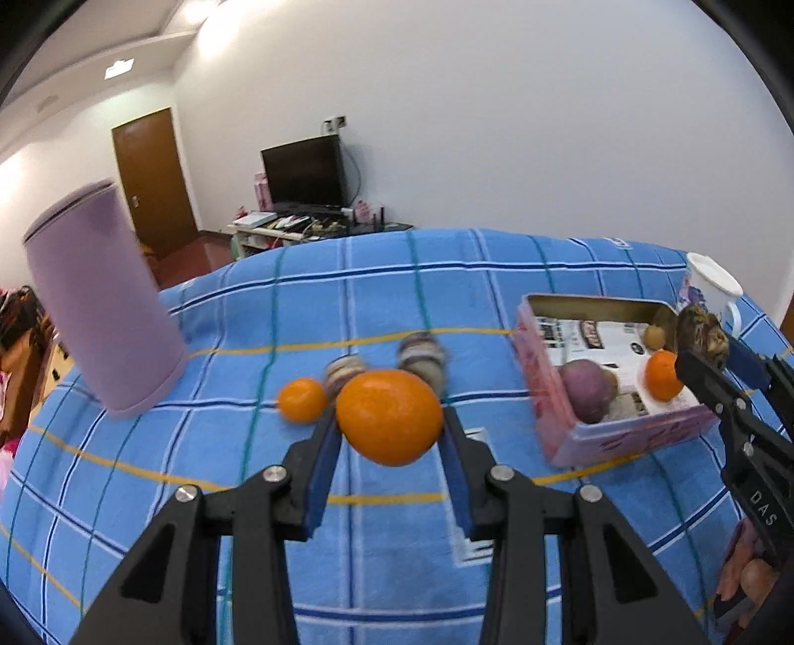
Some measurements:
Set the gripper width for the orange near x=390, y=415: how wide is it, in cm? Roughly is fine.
4 cm
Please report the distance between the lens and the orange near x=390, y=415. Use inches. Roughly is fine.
4 in
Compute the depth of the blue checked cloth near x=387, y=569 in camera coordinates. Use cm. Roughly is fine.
14 cm
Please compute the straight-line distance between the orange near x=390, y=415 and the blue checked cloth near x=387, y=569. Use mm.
113 mm
